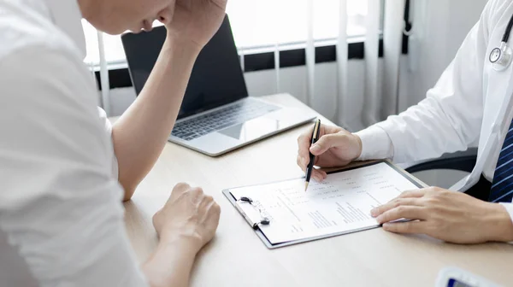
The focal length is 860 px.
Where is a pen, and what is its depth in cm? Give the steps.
Position in the image: (311, 155)
Opposite edges: (305, 190), (318, 119)
Size in pixels = sqrt((318 - 305)^2 + (190 - 119)^2) = 72 px
Real size ≈ 12.4 cm
Distance from the camera = focal length * real size / size in pixels = 860 * 12.4 / 72 = 148.1 cm
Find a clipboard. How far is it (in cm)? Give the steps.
Position in the image: (304, 240)
Opposite edges: (250, 225), (417, 178)
Size in pixels = sqrt((417 - 250)^2 + (225 - 178)^2) = 173 px
Real size ≈ 25.7 cm
Distance from the camera = focal length * real size / size in pixels = 860 * 25.7 / 173 = 127.8 cm
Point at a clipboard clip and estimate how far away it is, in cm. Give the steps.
Position in the image: (262, 215)
Opposite edges: (240, 197), (264, 225)
Size in pixels = sqrt((264 - 240)^2 + (225 - 197)^2) = 37 px
Real size ≈ 5.4 cm
Distance from the camera = focal length * real size / size in pixels = 860 * 5.4 / 37 = 125.5 cm
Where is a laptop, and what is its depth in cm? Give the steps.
Position in the image: (212, 96)
Opposite edges: (121, 36), (275, 133)
Size in pixels = sqrt((275 - 121)^2 + (133 - 36)^2) = 182 px
Real size ≈ 35.9 cm
Distance from the camera = focal length * real size / size in pixels = 860 * 35.9 / 182 = 169.6 cm
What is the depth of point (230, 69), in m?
1.771
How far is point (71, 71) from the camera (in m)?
0.925
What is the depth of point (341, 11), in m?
1.943
